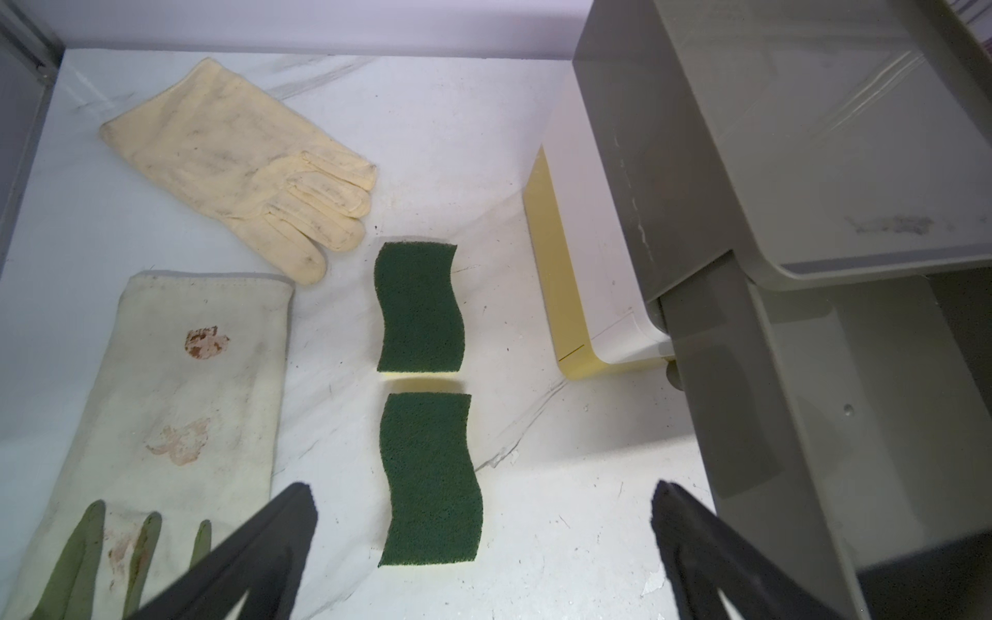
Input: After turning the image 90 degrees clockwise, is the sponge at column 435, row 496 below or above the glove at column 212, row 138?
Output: below
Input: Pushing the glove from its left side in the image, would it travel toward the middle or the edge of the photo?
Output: the middle
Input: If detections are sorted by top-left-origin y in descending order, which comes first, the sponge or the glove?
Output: the sponge
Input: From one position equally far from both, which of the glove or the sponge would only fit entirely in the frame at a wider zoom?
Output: the glove
